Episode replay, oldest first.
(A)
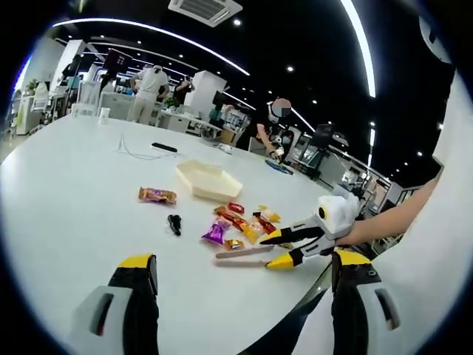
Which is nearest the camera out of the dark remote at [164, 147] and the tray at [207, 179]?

the tray

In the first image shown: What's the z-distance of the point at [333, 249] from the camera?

23.9 centimeters

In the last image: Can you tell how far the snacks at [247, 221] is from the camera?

34.4 centimeters

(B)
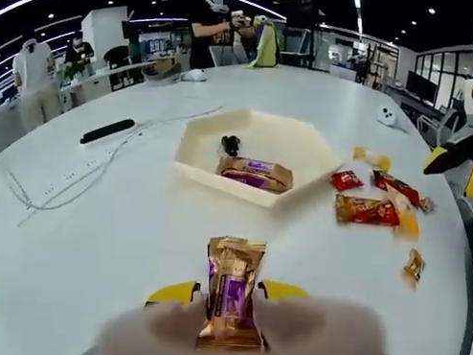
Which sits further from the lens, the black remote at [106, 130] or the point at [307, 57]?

the point at [307, 57]

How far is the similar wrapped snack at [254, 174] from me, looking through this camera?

20.8 centimeters

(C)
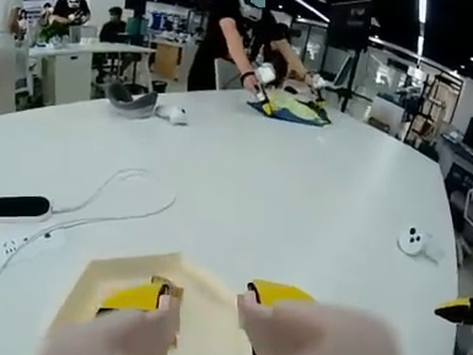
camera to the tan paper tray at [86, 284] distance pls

23.4 centimeters

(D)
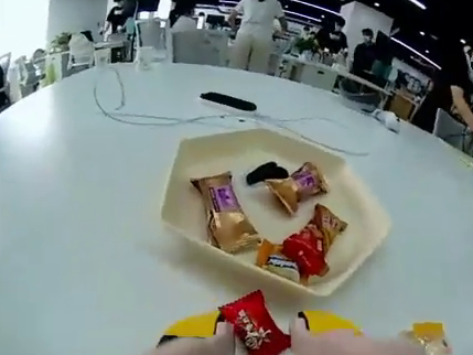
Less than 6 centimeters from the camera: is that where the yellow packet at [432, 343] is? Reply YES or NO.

NO

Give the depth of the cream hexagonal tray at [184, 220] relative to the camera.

17.5 centimeters

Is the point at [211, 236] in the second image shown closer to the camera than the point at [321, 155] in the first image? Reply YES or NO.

YES

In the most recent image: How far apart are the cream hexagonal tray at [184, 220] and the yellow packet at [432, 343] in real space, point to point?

22.1 centimeters

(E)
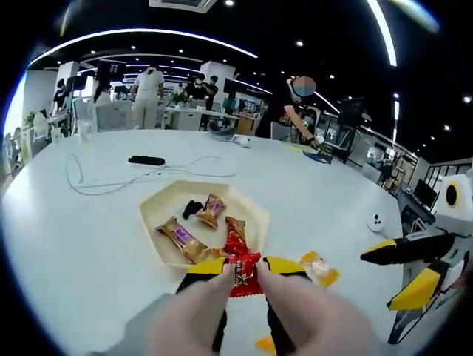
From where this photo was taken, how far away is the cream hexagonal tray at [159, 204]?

24.5 centimeters

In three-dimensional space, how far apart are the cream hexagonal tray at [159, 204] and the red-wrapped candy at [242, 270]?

20.2 centimeters

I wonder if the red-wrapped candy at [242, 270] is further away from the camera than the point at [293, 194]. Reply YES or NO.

NO

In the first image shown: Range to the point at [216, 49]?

283.3 centimeters

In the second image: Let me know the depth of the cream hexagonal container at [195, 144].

27.5 centimeters

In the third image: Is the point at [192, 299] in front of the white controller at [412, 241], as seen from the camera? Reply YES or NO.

YES

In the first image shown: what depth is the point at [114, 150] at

38.7 centimeters

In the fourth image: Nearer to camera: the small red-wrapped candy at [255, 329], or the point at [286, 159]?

the small red-wrapped candy at [255, 329]

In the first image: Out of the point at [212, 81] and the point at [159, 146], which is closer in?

the point at [159, 146]

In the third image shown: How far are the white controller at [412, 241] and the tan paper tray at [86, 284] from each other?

57.9 centimeters

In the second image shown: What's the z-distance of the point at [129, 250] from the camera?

15.0 centimeters

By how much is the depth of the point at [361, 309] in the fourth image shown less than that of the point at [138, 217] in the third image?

24.6 centimeters

